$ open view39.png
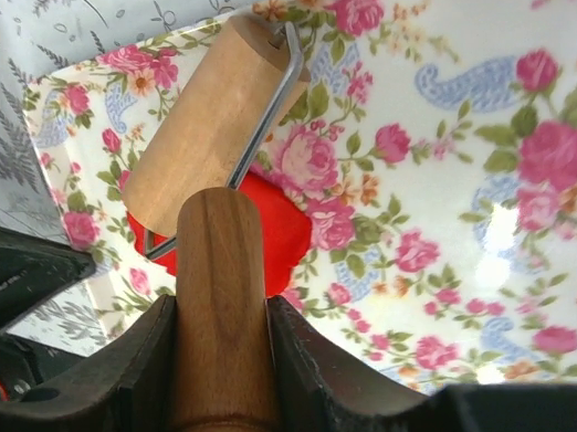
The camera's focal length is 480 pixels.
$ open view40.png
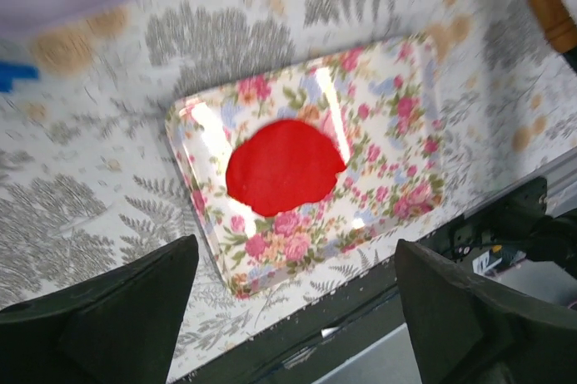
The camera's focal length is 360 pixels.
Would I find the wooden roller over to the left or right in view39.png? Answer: left
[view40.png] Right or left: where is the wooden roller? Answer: right
